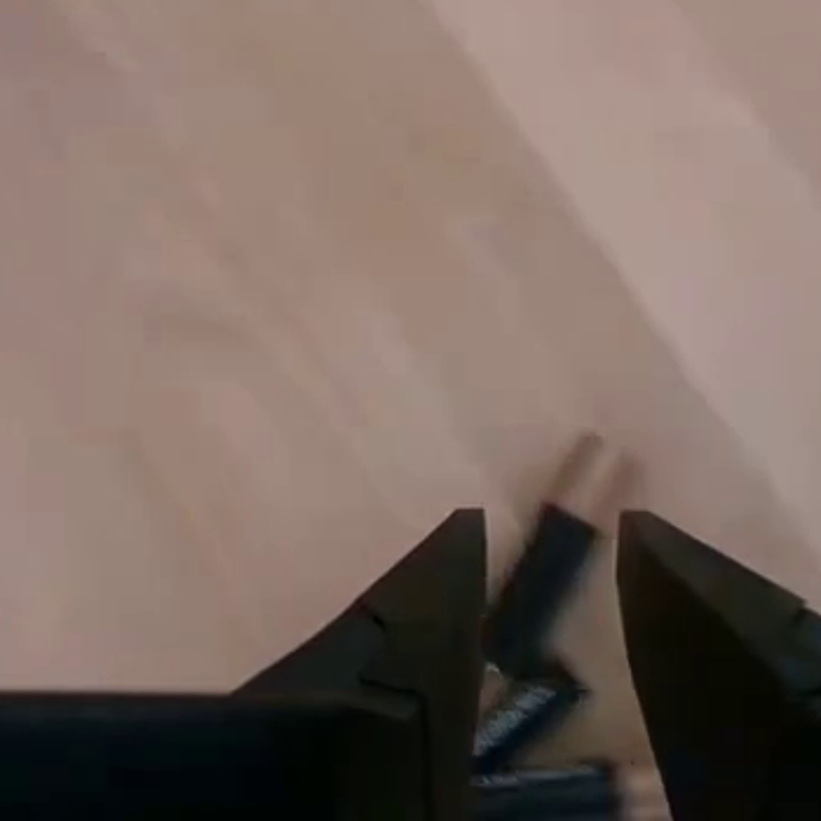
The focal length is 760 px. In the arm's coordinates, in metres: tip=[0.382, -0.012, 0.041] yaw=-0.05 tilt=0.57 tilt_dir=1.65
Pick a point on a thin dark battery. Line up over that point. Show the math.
Thin dark battery: pixel (547, 573)
Going straight down, the gripper lands at: (557, 540)
Gap right in the picture ≈ -0.002 m
Gap up in the picture ≈ -0.006 m
Picture right, in the arm's axes = (cos(yaw), sin(yaw)) = (cos(-0.05), sin(-0.05)) = (0.999, -0.050)
Picture up, in the arm's axes = (-sin(yaw), cos(yaw)) = (0.050, 0.999)
Move = gap right · picture right + gap up · picture up = -0.002 · (0.999, -0.050) + (-0.006) · (0.050, 0.999) = (-0.002, -0.006) m
Goal = tip + move = (0.382, -0.012) + (-0.002, -0.006) = (0.380, -0.018) m
Length of the move = √((-0.002)² + (-0.006)²) = 0.006 m
Lined up before the move (within 0.02 m)? 0.006 < 0.02, so yes
